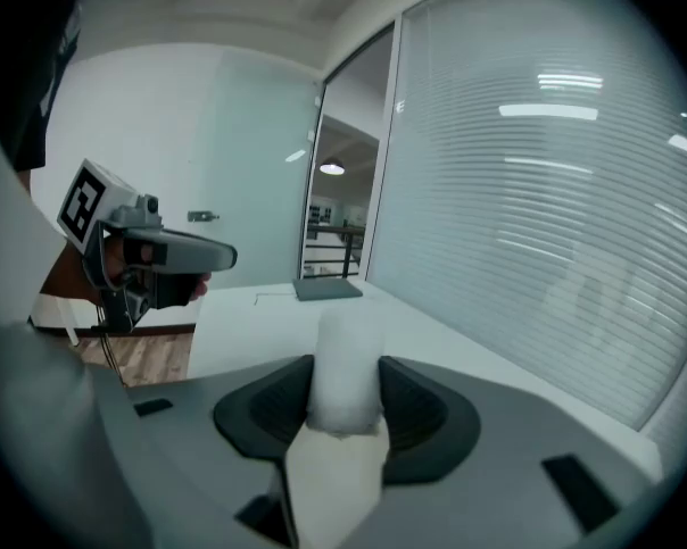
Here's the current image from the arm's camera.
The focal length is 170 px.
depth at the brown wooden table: Not in this picture
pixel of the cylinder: column 344, row 364
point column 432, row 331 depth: 0.41 m
